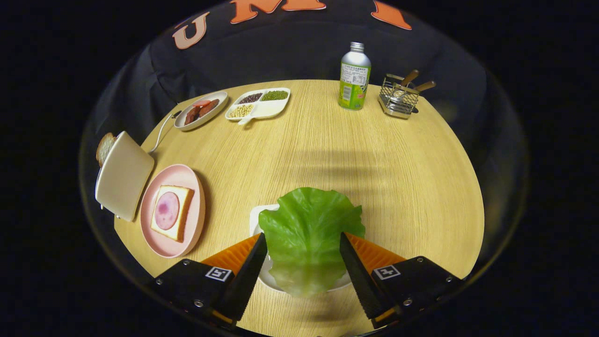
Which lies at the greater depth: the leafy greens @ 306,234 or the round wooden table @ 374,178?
The round wooden table.
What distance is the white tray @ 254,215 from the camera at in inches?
7.8 in.
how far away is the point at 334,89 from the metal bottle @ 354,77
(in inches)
6.5 in.
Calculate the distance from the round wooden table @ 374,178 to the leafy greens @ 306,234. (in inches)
5.8 in.
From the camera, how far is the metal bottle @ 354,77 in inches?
9.1 in.
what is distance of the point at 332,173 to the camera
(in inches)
9.0 in.
